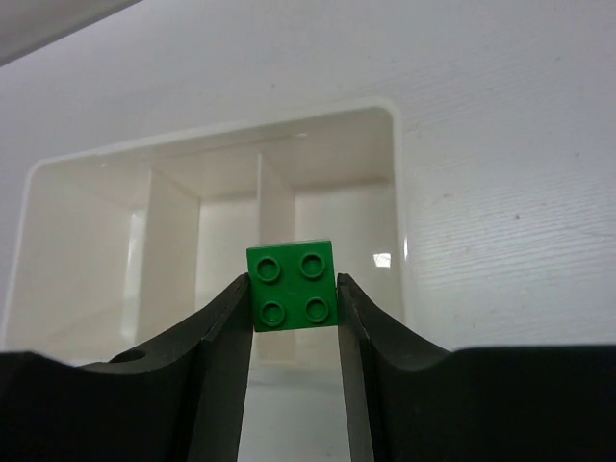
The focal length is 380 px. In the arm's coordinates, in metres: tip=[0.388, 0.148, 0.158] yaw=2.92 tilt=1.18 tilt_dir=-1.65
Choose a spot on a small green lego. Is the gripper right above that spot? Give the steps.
Small green lego: pixel (291, 279)
Spot straight below the gripper: (296, 282)
Offset right in the picture ≈ 0.003 m
Offset up in the picture ≈ 0.000 m
Picture right, in the arm's axes = (cos(yaw), sin(yaw)) = (cos(2.92), sin(2.92)) = (-0.976, 0.220)
Picture up, in the arm's axes = (-sin(yaw), cos(yaw)) = (-0.220, -0.976)
Move = offset right * picture right + offset up * picture up = 0.003 * (-0.976, 0.220) + 0.000 * (-0.220, -0.976) = (-0.003, 0.001) m
New position = tip + move = (0.388, 0.148) + (-0.003, 0.001) = (0.385, 0.149) m
Length of the move = sqrt((-0.003)^2 + 0.001^2) = 0.003 m
Lined up (within 0.02 m)? 0.003 < 0.02, so yes
